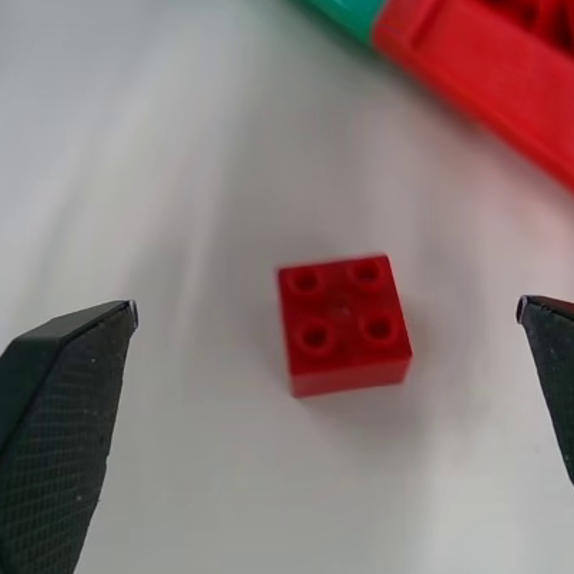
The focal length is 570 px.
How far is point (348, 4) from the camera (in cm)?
19.2
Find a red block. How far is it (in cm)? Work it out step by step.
Location: (345, 329)
Edge pixels: (336, 262), (354, 387)
Apparent size = sqrt((354 - 336)**2 + (387 - 262)**2) = 126 px
True size ~ 3.4 cm
Depth = focal length * true size / apparent size = 570 * 3.4 / 126 = 15.4 cm
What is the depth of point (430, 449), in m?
0.148
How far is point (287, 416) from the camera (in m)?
0.154
